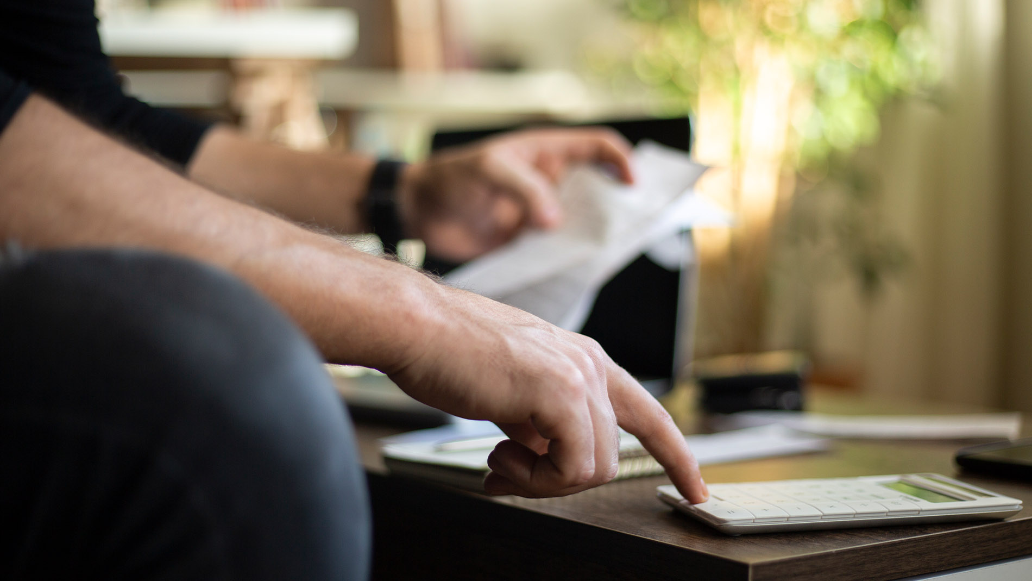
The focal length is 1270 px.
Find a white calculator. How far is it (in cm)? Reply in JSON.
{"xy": [842, 501], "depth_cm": 51.9}
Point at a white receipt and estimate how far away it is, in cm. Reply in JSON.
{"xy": [887, 425], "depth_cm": 75.5}
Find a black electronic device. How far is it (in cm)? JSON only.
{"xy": [752, 381], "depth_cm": 82.1}
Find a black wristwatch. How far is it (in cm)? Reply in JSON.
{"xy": [385, 204], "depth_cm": 85.7}
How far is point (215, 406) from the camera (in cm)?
38.8
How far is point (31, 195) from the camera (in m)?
0.487
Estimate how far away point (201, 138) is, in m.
0.830
